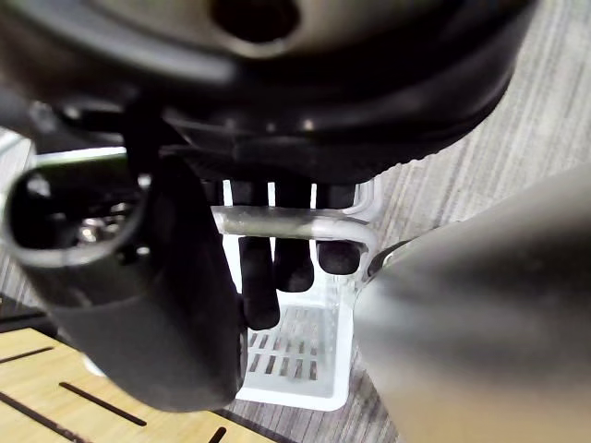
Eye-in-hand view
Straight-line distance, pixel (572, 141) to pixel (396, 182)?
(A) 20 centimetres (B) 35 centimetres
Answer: B
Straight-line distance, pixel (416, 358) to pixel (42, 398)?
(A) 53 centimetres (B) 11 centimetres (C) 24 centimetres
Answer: A
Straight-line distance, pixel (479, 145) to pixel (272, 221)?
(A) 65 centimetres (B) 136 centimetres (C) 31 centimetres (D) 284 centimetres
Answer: A
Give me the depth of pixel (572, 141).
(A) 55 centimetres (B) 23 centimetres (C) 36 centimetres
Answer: A
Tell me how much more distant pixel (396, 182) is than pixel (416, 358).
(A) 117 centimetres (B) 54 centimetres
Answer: B
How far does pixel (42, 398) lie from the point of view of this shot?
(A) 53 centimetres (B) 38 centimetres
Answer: B
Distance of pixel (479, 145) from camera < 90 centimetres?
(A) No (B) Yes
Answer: B
